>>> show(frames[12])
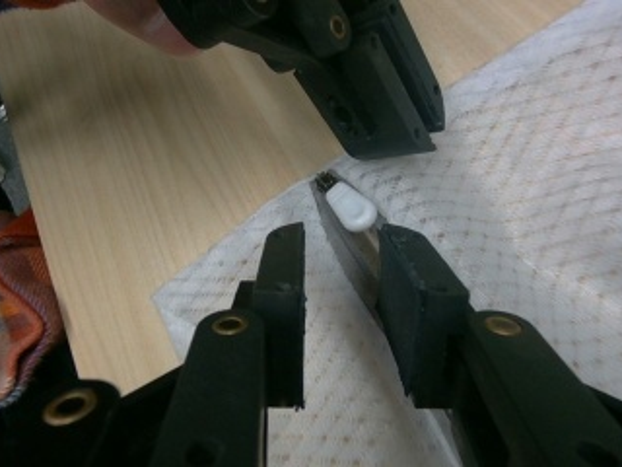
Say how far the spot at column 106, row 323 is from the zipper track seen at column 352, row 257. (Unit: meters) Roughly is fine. about 0.10 m
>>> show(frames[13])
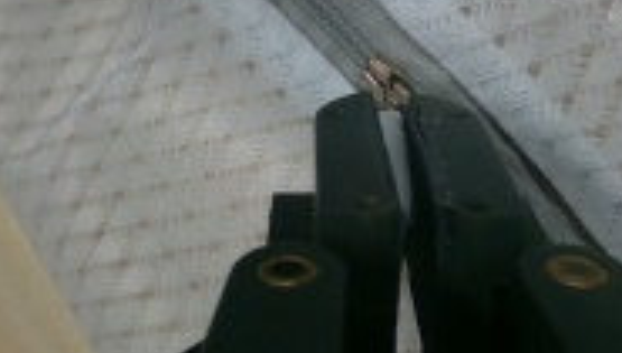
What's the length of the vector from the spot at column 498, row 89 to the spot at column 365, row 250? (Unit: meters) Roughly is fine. about 0.04 m
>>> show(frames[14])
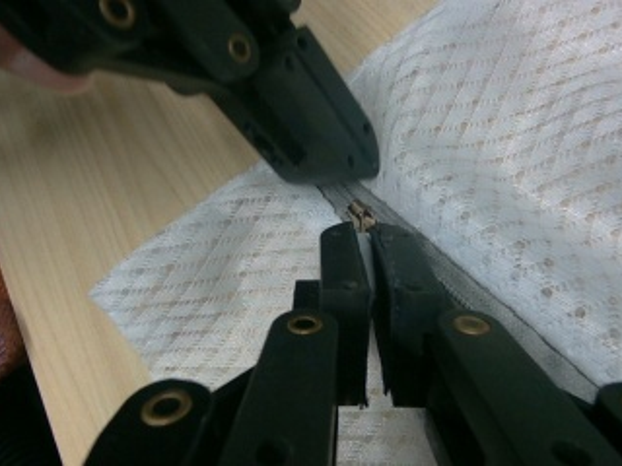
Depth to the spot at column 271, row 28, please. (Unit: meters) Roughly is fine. about 0.09 m
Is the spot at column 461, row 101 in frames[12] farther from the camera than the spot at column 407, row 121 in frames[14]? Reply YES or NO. YES
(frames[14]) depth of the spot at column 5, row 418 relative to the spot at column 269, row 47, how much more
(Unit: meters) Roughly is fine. about 0.06 m
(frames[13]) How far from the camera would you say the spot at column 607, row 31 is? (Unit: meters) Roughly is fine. about 0.11 m
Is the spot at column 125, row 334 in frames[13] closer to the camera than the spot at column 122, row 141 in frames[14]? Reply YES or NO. YES
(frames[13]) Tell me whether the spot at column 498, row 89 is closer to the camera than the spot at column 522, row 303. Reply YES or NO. NO
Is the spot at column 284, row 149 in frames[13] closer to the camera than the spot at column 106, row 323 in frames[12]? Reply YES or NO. YES
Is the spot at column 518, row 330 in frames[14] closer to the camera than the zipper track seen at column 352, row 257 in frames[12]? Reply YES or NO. YES
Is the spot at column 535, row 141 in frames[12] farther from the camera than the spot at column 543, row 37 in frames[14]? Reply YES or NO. YES
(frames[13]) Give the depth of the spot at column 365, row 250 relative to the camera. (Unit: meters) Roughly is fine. about 0.07 m
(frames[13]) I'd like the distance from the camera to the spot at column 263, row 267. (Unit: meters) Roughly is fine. about 0.07 m
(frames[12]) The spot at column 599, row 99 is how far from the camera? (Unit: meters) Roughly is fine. about 0.13 m
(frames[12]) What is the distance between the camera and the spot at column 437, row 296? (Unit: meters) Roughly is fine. about 0.07 m
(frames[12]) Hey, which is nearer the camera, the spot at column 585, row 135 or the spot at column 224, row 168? the spot at column 585, row 135
